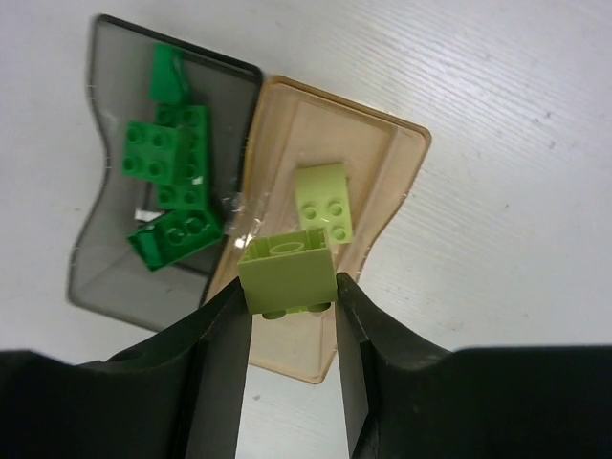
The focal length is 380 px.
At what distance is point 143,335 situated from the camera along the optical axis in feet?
1.01

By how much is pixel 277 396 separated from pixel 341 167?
0.20 meters

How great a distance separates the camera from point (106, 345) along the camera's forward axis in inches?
12.43

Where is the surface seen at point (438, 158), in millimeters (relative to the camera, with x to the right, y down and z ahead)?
(81, -46, 235)

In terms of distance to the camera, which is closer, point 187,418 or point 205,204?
point 187,418

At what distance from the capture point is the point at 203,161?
22.6 cm

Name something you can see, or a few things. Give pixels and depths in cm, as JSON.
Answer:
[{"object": "pale yellow-green lego", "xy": [287, 270], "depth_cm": 12.9}, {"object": "amber container", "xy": [387, 163], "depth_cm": 23.9}, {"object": "adjoining grey container", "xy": [105, 273], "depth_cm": 28.9}]

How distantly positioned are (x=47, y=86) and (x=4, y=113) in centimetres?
3.9

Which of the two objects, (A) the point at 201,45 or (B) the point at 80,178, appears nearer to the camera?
(A) the point at 201,45

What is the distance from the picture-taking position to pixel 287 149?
0.24 meters

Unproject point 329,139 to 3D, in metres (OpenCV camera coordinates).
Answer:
(0.013, -0.058, 0.236)

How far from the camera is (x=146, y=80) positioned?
9.17 inches

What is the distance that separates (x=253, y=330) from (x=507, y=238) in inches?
7.68

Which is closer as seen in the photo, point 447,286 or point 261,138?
point 261,138

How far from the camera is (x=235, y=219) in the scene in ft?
0.72

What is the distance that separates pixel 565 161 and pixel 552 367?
0.804ft

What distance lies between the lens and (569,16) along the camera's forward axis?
0.661 ft

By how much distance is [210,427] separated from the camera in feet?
0.27
